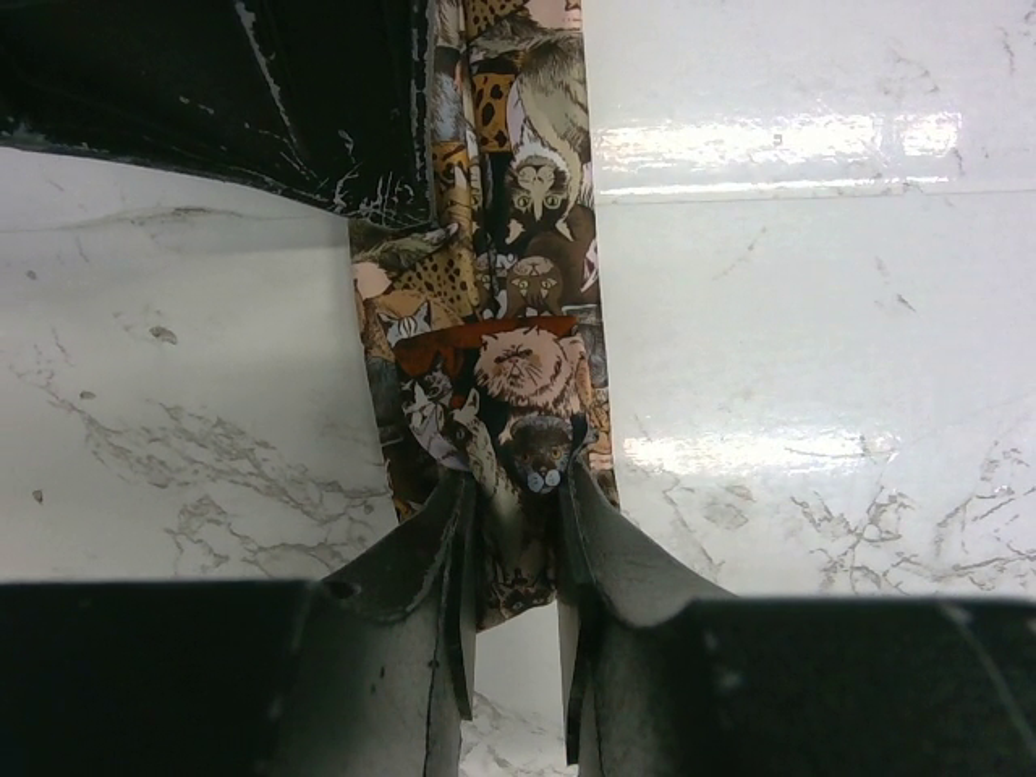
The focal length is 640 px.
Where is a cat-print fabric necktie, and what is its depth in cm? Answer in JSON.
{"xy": [476, 306], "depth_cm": 15.4}
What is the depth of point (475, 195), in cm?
15.3
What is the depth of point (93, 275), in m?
0.164
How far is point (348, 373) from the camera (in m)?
0.166
